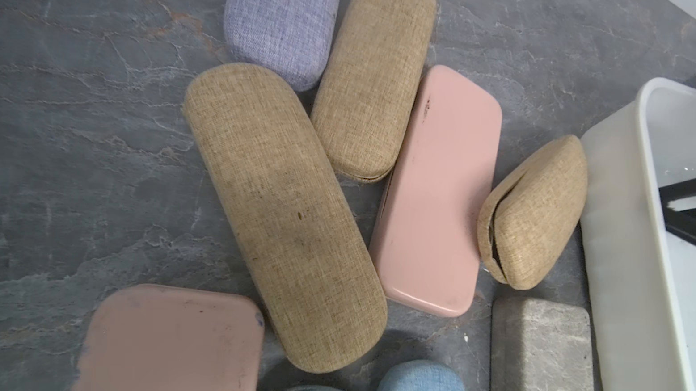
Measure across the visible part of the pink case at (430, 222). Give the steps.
Actual size: about 16.2 cm
Edge pixels: (414, 307), (459, 74)
Apparent size = sqrt((459 - 414)^2 + (307 - 74)^2) = 237 px
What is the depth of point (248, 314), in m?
0.145
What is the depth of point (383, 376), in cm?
19.3
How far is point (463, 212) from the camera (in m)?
0.199
